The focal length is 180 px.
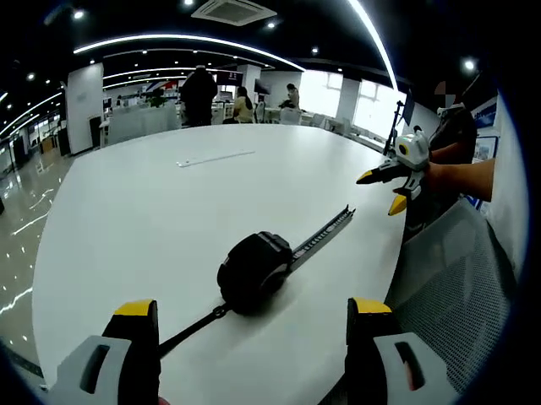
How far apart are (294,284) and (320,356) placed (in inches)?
4.21

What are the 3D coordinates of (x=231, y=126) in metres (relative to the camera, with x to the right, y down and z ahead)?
(-0.199, -0.598, 1.091)

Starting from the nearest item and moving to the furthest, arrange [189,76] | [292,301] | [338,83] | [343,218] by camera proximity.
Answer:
[292,301]
[343,218]
[189,76]
[338,83]

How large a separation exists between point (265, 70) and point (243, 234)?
7.892 metres

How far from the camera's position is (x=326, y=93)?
459.4cm

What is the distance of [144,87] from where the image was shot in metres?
3.894

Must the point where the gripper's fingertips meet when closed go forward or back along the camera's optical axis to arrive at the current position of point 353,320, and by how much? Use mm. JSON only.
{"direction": "back", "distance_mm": 45}

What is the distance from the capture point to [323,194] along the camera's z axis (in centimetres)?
45.2

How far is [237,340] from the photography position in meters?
0.159

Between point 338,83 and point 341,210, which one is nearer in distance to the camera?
point 341,210

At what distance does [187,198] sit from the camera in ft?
1.164

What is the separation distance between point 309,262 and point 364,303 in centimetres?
18.4

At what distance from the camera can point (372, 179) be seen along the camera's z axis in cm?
35.7

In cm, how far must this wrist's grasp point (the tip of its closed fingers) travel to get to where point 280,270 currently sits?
6.5

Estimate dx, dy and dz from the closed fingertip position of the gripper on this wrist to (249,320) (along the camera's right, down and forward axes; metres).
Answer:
(-0.016, 0.064, 0.066)

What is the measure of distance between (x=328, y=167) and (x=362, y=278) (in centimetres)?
50.6

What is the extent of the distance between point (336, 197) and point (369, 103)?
5597mm

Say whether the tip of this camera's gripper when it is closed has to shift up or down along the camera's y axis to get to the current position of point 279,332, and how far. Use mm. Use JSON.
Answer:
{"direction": "down", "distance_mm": 76}

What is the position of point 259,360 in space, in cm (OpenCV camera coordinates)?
(-0.2, 15.4, 14.2)

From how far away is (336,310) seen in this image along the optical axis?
198 mm

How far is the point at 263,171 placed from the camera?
513 mm

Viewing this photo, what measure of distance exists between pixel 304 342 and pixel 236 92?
4.099 m

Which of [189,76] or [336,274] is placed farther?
[189,76]

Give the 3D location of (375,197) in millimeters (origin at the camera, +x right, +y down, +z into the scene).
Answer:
(389, -60, 513)

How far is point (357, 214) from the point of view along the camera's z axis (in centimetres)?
39.8

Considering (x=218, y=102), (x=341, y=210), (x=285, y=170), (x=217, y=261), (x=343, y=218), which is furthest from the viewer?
(x=218, y=102)

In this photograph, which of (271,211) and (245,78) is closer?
(271,211)
